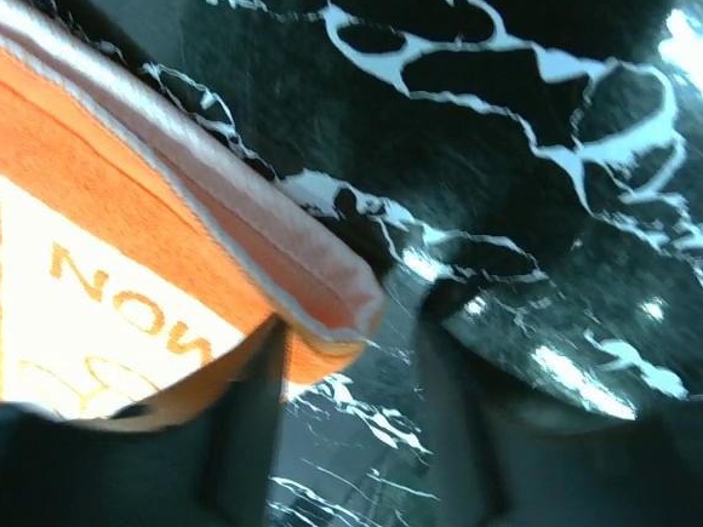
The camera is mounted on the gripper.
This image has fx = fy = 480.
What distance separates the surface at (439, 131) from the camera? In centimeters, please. about 10.6 cm
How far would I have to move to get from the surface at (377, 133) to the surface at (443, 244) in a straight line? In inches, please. about 1.4 in
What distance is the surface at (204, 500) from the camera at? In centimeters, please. about 7.1 cm
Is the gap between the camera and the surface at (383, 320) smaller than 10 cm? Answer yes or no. no
